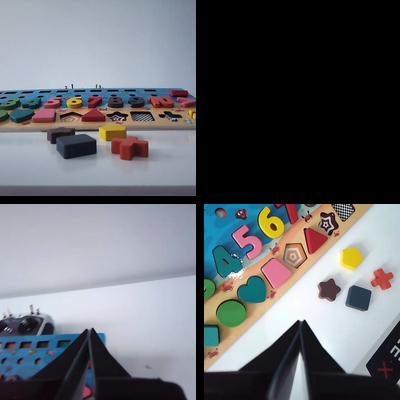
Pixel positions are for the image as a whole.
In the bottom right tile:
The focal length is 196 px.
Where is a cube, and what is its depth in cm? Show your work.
Location: (358, 298)
Endpoints: (355, 308), (361, 287)
Span in pixels = sqrt((361 - 355)**2 + (308 - 287)**2) = 22 px
Physical span ~ 2.9 cm
Depth = focal length * physical span / span in pixels = 196 * 2.9 / 22 = 25.8 cm
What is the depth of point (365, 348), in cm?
27.4
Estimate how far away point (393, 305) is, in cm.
29.1
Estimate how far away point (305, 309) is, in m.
0.243
